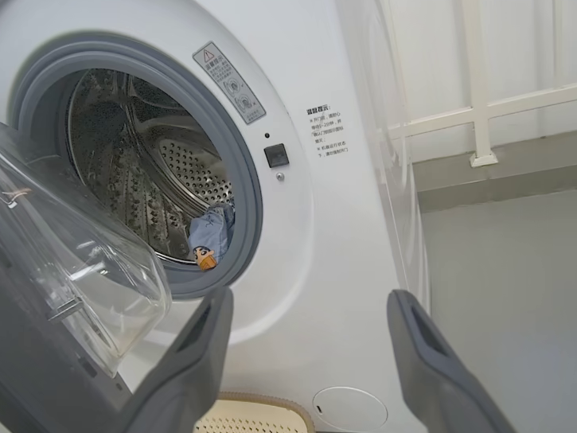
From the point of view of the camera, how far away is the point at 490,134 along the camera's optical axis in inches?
45.70

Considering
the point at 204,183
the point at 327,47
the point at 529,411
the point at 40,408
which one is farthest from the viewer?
the point at 204,183

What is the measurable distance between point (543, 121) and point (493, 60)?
25.7 centimetres

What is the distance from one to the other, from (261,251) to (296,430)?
24.7cm

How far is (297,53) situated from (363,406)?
0.439 metres

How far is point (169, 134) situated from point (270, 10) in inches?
18.75

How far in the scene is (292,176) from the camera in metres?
0.405

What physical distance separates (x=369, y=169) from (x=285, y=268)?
0.541 ft

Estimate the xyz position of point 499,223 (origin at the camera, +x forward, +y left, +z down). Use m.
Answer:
(0.973, -0.535, 0.018)

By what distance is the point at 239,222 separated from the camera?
45.0 cm

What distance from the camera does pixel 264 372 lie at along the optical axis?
0.533 m

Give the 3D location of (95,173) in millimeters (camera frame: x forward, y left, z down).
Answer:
(690, 334, -75)

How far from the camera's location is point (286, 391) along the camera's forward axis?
538mm

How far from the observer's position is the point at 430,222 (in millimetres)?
1078

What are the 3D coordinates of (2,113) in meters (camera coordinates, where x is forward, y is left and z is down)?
(0.467, 0.337, -0.122)

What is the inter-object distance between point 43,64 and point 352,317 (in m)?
0.437

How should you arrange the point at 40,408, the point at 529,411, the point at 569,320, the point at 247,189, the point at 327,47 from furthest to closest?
the point at 569,320
the point at 529,411
the point at 247,189
the point at 327,47
the point at 40,408

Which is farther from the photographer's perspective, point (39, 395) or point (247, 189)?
point (247, 189)

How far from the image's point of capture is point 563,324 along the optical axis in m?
0.635

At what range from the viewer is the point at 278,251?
45.6 centimetres

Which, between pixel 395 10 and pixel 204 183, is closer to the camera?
pixel 204 183

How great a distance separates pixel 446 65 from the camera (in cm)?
103.2

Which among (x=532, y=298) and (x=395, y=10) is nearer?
(x=532, y=298)
